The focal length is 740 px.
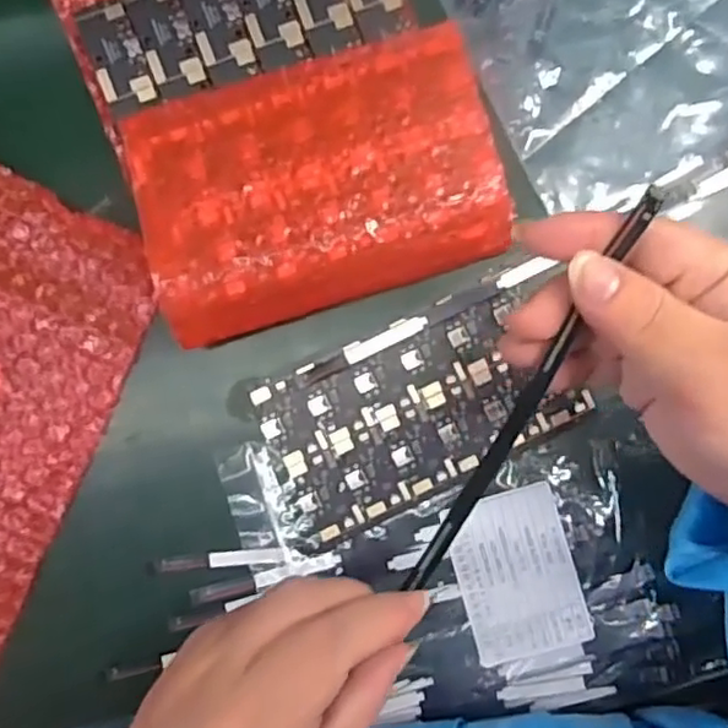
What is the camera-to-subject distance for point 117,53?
1.103 feet

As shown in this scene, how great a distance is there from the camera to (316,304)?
311 mm

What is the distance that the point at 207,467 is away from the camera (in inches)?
13.12

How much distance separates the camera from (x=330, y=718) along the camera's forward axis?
0.233 metres

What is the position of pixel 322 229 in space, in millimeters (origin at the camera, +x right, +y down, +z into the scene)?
(-15, -53, 300)

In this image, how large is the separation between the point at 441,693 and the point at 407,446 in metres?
0.109

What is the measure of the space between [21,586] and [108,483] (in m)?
0.057

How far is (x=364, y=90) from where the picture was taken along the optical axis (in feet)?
1.022

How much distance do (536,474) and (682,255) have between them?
0.141 meters

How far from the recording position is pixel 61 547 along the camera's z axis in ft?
1.118

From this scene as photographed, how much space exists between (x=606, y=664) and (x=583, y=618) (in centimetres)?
2.3

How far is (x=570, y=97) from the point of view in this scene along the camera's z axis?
318mm

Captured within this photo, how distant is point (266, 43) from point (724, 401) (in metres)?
0.246

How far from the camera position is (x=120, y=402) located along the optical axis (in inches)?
13.40

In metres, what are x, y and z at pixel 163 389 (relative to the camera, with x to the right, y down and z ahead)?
(-0.086, 0.012, 0.341)

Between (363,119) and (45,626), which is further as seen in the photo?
(45,626)

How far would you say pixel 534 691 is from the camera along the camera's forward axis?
0.313 m

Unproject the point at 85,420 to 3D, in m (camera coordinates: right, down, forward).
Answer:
(-0.119, 0.026, 0.340)

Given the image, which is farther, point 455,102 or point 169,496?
point 169,496

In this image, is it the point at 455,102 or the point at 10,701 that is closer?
the point at 455,102

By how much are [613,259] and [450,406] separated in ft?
0.426
